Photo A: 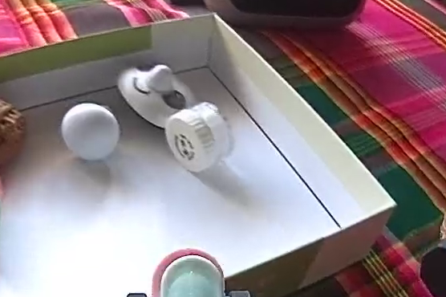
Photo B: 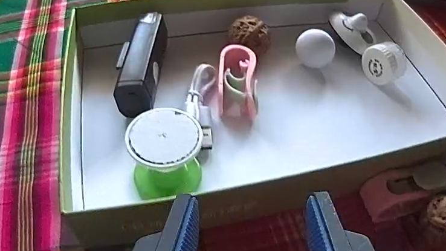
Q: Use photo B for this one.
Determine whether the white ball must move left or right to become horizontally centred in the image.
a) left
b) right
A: a
